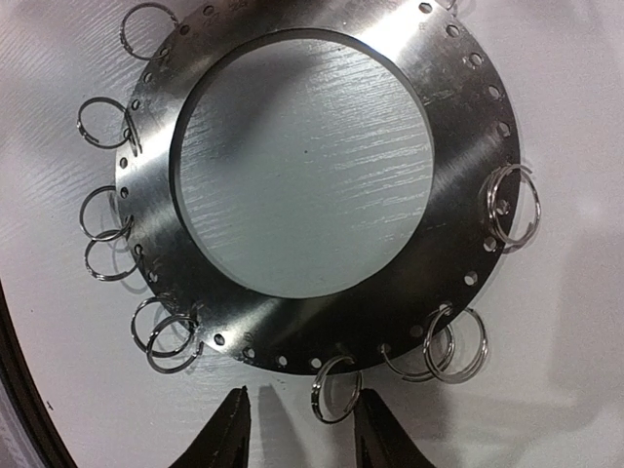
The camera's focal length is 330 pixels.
Identify whichever of the surface at (443, 212) and the surface at (130, 94) lies farther from the camera. Return JSON. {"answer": "surface at (130, 94)"}
How far into the scene is the surface at (506, 162), counting from the camera? Report lengths in cm. Return JSON. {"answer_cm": 8.4}
Between the surface at (355, 354) and the surface at (443, 212), what's the distance? Report lengths in cm. Return JSON. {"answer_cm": 5.1}
What is the depth value of the surface at (355, 354)? Report lengths in cm. Return JSON. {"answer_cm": 9.9}
What distance separates the surface at (290, 61) from the surface at (459, 350)? Report lengths in cm. Return JSON. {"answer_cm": 10.5}
Is the surface at (459, 350) more distant from the camera than 7 centimeters? Return JSON. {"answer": true}
